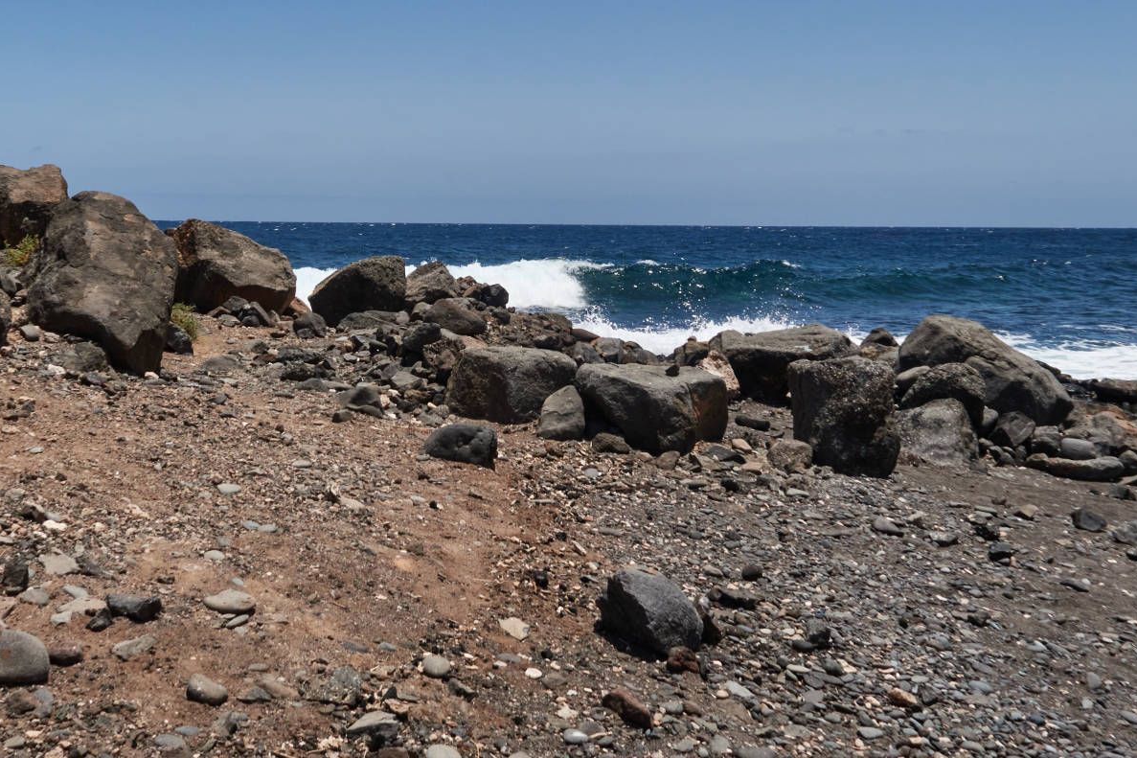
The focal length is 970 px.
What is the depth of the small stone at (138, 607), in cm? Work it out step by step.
Opposite edges: (106, 606), (162, 610)
Physical size ≈ 27.2 cm
Size in pixels = √((162 − 106)² + (610 − 606)²) = 56 px
Distance = focal length × physical size ÷ size in pixels = 970 × 27.2 ÷ 56 = 471.1 cm
